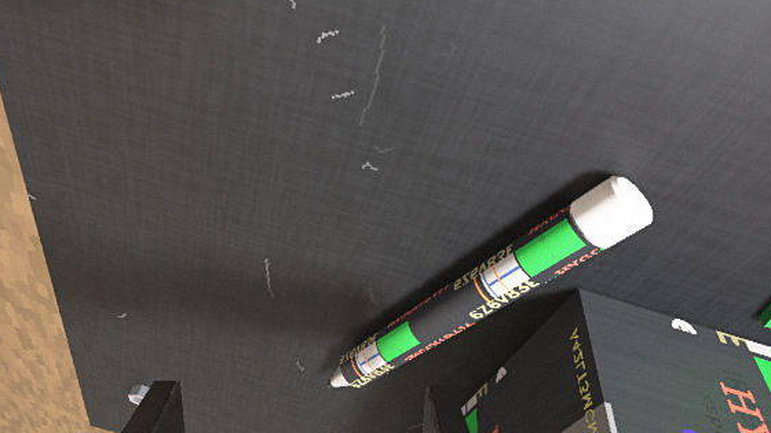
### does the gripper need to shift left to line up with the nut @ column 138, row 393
yes

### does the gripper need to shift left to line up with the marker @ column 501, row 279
no

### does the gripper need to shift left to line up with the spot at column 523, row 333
no

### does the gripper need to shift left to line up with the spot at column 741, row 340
no

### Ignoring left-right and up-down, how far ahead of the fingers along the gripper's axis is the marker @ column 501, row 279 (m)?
approximately 0.011 m

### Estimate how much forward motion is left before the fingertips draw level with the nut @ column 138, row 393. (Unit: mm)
approximately 83 mm

